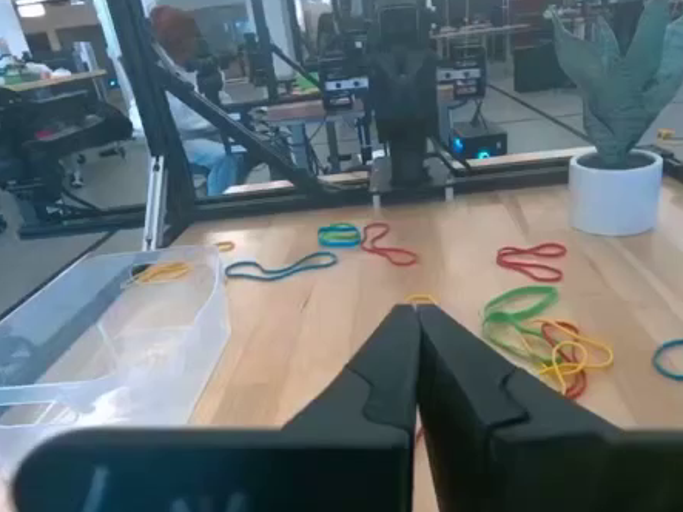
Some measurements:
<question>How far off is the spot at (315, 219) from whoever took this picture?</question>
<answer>733 millimetres</answer>
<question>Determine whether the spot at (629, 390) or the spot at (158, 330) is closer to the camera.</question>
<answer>the spot at (629, 390)</answer>
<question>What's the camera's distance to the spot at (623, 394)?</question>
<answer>326 millimetres</answer>
